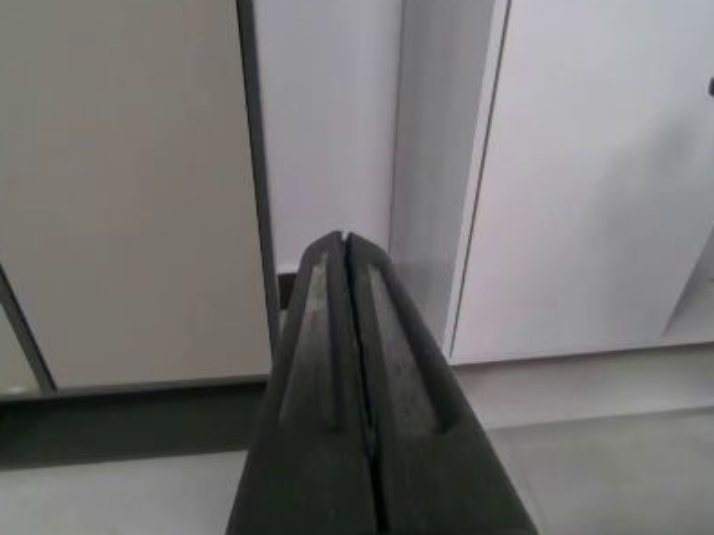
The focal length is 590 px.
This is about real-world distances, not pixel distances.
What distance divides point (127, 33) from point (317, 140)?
1.332ft

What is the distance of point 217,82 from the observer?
454 mm

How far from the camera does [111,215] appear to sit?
508 mm

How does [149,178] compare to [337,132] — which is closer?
[149,178]

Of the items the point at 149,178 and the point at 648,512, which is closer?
the point at 149,178

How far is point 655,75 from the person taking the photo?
1.675 ft

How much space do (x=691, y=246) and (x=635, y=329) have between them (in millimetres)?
117

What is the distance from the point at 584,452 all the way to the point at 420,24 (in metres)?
0.562

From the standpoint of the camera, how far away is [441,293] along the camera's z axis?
658mm

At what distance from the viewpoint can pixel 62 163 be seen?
1.548 feet

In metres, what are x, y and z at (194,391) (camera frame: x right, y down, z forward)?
(-0.225, 0.170, 0.788)

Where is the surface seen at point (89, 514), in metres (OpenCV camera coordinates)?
(-0.324, 0.299, 0.675)

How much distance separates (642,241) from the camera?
2.046 ft

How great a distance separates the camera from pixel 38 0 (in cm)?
40.0

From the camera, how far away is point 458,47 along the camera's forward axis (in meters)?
0.539

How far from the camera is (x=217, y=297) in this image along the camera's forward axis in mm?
583

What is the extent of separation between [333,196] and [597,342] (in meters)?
0.400

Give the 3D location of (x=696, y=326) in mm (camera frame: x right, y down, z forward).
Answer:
(408, 72, 754)

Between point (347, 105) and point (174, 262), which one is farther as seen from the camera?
point (347, 105)

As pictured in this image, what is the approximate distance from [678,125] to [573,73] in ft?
0.396

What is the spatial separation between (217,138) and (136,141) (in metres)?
0.067
